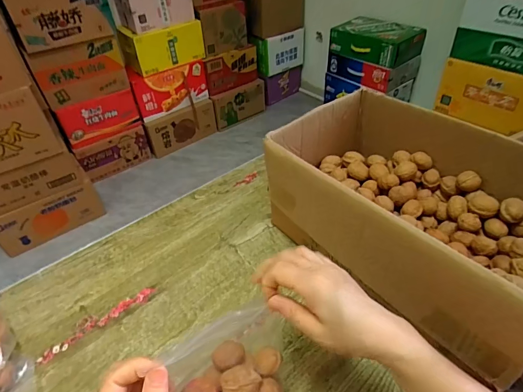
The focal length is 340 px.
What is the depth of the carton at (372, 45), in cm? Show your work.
Edges: (329, 32), (421, 51)
True span ~ 47.5 cm
Span in pixels = sqrt((421 - 329)**2 + (51 - 32)**2) = 94 px
Distance = focal length * true span / span in pixels = 340 * 47.5 / 94 = 171.8 cm
